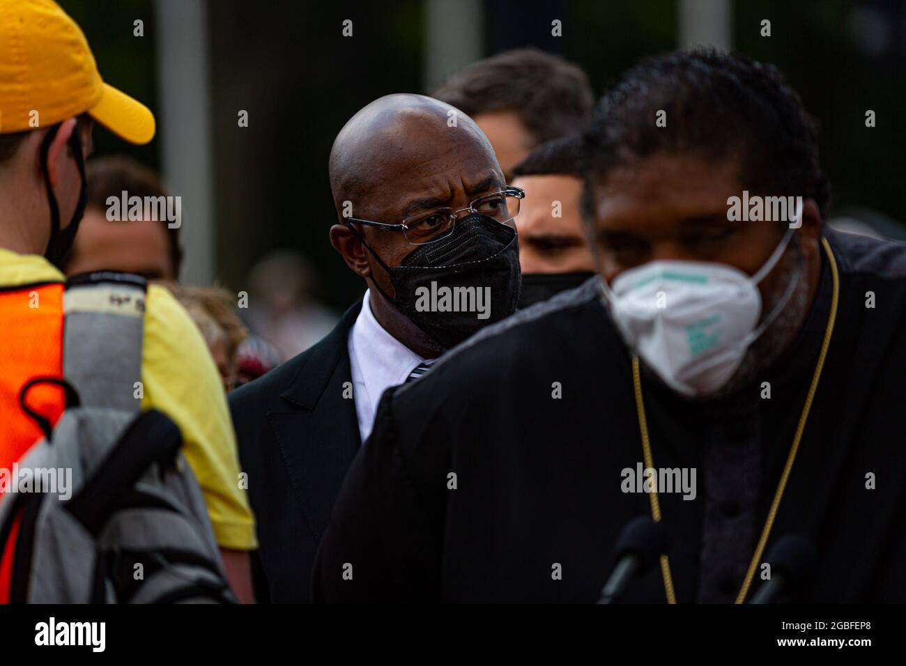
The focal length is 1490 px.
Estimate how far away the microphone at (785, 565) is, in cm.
260.0
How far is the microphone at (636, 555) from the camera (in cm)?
259.8
